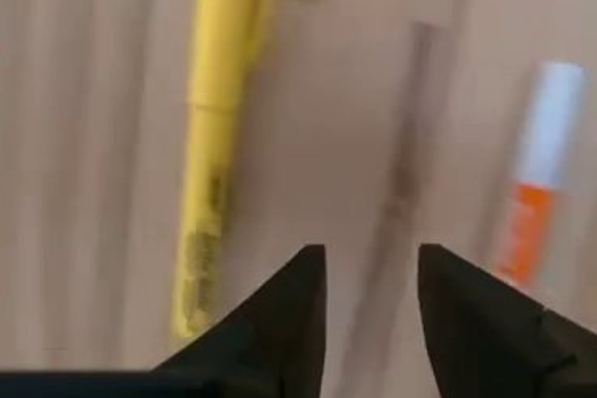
Which direction should the gripper move sideways to line up with the marker at (557, 98)?
Answer:
right
Picture the gripper moving 0.016 m forward the way it points: would its fingertips end up past the marker at (557, 98)? Return a boolean.
Answer:
false
